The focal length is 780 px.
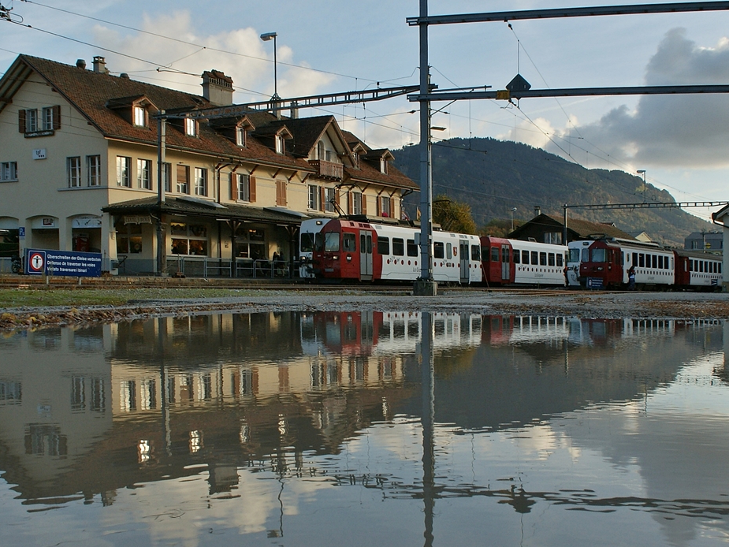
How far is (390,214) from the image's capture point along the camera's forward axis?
6444cm

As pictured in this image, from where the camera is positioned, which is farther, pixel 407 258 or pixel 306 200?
pixel 306 200

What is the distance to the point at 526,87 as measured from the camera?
77.1ft

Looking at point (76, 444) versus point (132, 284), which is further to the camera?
point (132, 284)

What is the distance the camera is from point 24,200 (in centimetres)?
4306

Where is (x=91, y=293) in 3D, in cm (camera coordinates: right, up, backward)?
(-696, -51, -1979)

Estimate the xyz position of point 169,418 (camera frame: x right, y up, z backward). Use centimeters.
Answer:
(-121, -90, -482)

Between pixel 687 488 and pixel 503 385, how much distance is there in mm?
2951

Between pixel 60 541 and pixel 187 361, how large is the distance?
4.99 m

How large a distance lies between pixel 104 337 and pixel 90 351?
5.44 feet

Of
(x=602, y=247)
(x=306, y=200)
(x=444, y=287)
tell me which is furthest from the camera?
(x=306, y=200)

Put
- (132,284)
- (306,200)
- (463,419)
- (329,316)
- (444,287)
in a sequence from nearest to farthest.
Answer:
1. (463,419)
2. (329,316)
3. (132,284)
4. (444,287)
5. (306,200)

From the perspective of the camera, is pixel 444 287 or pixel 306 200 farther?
pixel 306 200

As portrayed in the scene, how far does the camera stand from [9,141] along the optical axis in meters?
43.8

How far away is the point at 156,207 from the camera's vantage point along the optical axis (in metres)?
37.7

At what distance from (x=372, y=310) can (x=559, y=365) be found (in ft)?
32.4

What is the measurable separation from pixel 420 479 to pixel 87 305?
44.3 feet

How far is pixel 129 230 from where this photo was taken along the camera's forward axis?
42140 millimetres

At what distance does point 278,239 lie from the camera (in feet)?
171

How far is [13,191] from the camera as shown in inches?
1713

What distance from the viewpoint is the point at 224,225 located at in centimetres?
4662

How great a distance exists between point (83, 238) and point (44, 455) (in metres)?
40.5

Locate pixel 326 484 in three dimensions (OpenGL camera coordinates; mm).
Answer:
(-169, -940, -3474)
